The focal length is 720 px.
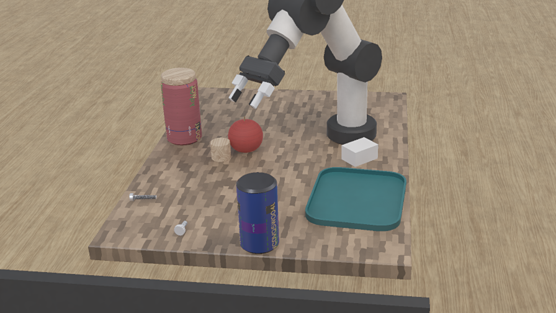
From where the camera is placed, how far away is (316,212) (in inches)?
50.54

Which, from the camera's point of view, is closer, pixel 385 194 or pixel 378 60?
pixel 385 194

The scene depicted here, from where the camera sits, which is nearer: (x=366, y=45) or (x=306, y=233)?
(x=306, y=233)

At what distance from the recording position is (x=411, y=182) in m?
2.879

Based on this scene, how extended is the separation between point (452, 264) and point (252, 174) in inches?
55.16

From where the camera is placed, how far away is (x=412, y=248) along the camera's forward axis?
246.7 cm

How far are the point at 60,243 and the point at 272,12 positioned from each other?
1.544 metres

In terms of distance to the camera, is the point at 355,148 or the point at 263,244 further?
the point at 355,148

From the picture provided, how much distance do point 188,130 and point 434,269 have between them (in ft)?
3.835

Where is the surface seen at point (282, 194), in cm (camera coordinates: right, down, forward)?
(0.9, 7.1, 135.3)

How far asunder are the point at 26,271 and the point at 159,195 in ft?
1.445

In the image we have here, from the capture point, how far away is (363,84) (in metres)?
1.491

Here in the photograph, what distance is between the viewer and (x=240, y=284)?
91.35 inches

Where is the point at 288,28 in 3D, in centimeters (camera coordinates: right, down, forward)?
(2.0, -23.5, 132.2)

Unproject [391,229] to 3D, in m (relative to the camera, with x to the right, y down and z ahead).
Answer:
(0.196, 0.125, 1.231)

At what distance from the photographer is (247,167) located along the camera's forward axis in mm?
1450

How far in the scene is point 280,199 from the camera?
4.385 ft

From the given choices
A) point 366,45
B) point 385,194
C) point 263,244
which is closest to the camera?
point 263,244

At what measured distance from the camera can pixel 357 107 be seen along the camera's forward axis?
1.506m

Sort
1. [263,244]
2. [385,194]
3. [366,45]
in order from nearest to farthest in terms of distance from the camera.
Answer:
[263,244], [385,194], [366,45]

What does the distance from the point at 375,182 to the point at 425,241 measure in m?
1.200

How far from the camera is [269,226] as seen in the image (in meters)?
1.158

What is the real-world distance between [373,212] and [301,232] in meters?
0.140
